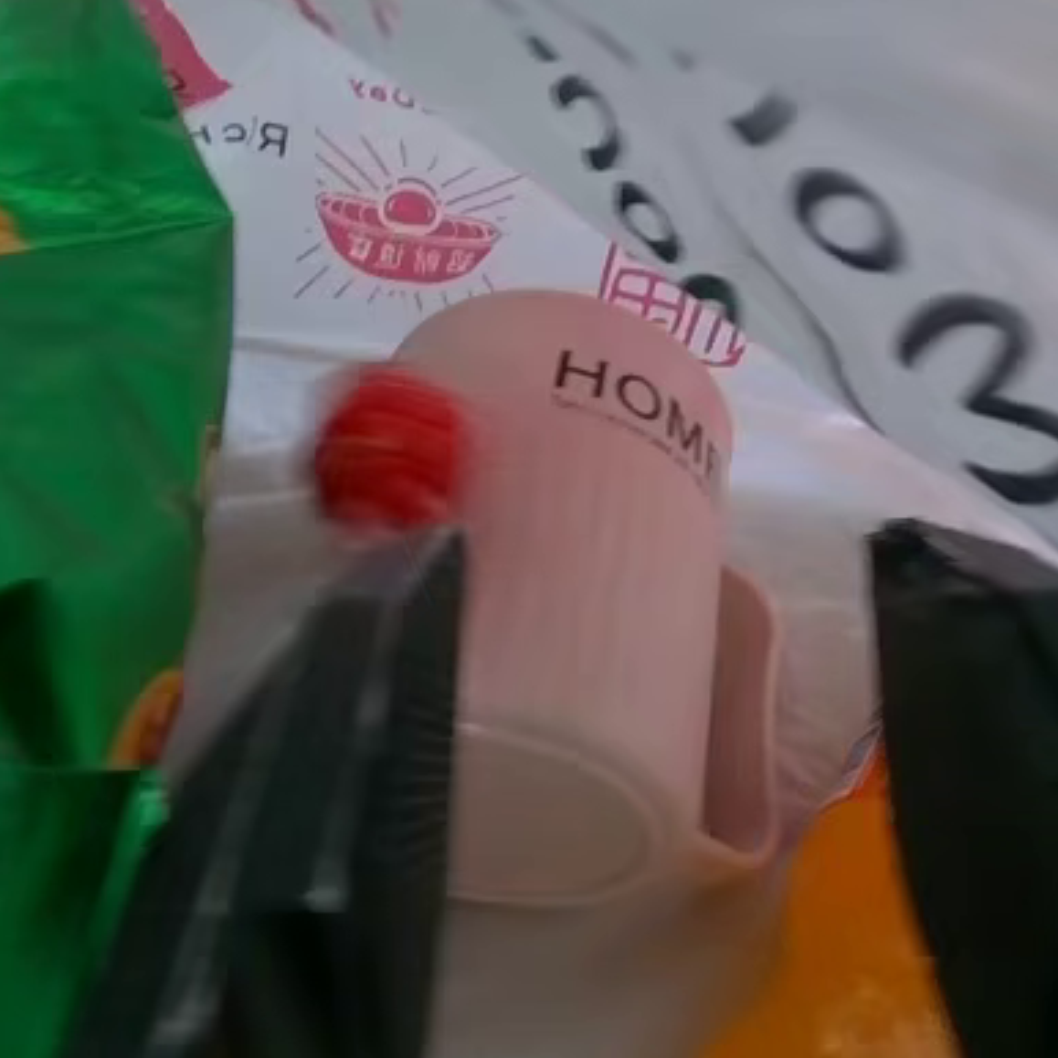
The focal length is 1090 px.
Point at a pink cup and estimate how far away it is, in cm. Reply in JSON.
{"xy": [629, 804], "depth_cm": 13.4}
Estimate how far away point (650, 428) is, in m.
0.161
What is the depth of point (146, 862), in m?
0.062
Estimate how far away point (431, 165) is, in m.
0.253
